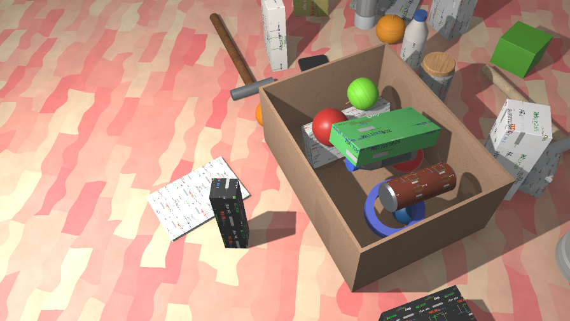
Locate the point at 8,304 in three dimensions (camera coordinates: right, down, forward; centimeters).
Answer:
(-51.3, 26.8, 85.6)

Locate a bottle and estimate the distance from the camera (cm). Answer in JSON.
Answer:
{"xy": [415, 40], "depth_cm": 109.2}

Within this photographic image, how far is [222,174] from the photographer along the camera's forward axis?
0.999m

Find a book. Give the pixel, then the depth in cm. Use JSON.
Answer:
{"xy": [189, 199], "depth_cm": 96.5}

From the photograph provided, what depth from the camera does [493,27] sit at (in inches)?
49.93

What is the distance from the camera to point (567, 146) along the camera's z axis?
39.16 inches

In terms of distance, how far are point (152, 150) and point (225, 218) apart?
0.342 metres

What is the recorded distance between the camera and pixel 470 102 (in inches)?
43.66

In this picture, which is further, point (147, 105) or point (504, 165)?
point (147, 105)

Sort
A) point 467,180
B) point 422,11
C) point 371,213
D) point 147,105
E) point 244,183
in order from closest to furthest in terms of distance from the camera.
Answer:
1. point 371,213
2. point 467,180
3. point 244,183
4. point 422,11
5. point 147,105

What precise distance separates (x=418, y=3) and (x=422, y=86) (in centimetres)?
53.7

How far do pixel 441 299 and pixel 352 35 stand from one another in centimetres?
76.9

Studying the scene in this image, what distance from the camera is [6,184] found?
3.337ft

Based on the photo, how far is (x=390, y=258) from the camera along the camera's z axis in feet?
2.599

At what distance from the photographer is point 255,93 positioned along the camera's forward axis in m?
1.152

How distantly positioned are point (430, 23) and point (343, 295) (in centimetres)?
81.4

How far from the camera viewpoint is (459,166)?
0.901 m

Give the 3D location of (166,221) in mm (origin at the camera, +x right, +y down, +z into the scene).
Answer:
(-240, 123, 937)

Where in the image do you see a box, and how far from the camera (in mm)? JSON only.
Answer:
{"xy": [275, 33], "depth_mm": 1098}

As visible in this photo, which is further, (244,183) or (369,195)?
(244,183)
